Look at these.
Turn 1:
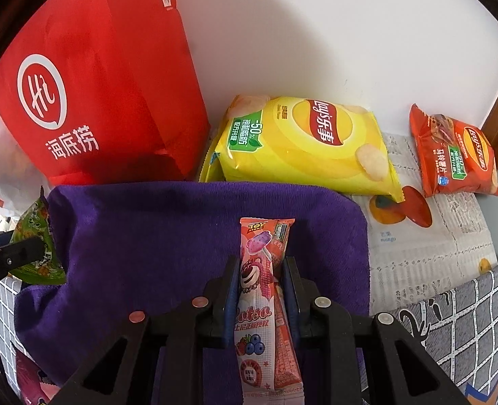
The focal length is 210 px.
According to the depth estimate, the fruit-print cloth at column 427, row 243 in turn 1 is 0.146 m from the camera.
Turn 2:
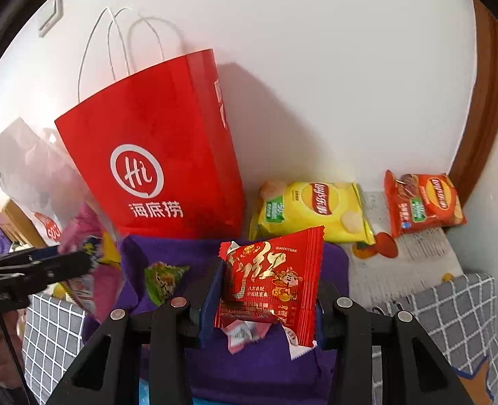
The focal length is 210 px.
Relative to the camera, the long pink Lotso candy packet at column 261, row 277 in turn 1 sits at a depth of 0.102 m.
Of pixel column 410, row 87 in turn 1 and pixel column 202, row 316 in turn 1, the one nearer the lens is pixel column 202, row 316 in turn 1.
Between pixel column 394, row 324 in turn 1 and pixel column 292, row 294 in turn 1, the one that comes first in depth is pixel column 394, row 324 in turn 1.
